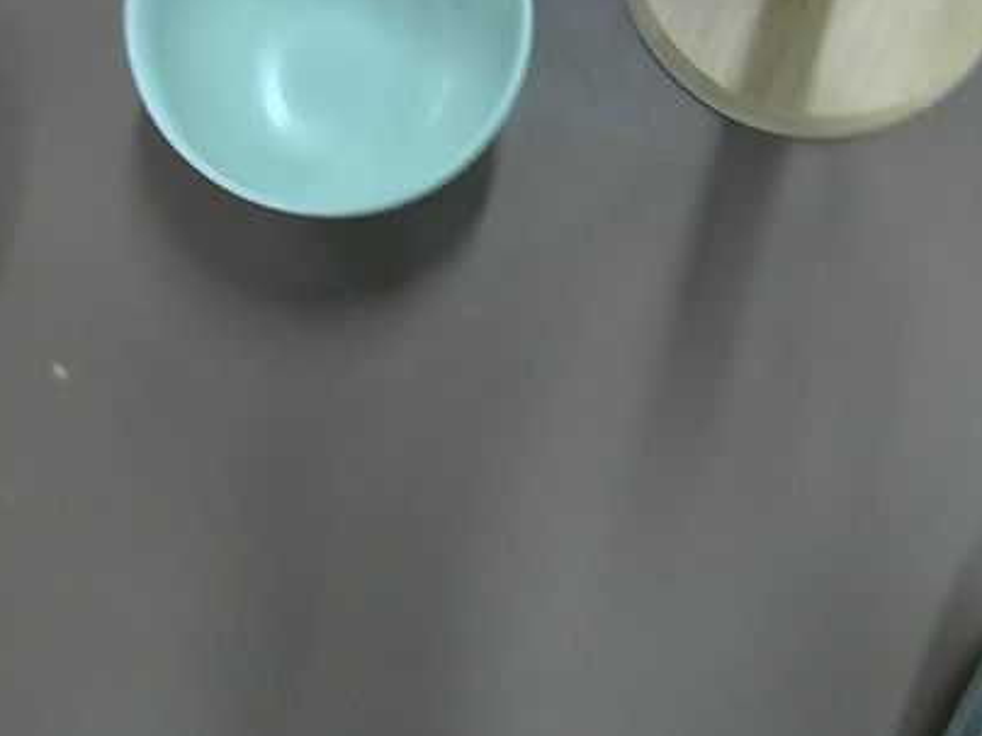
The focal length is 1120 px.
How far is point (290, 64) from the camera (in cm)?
41.5
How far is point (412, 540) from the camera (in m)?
0.406
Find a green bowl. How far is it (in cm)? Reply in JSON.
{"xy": [331, 18], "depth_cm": 41.7}
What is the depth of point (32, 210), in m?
0.422
